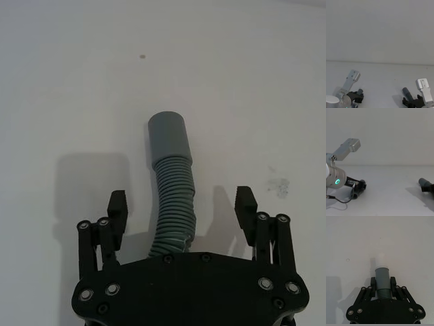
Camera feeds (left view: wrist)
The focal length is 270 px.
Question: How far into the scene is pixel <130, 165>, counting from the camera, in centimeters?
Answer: Approximately 20.7 centimeters.

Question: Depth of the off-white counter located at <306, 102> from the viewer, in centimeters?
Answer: Approximately 25.4 centimeters.

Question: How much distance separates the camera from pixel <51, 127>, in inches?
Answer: Approximately 8.4 inches.

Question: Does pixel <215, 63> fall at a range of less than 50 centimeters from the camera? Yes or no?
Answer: Yes.

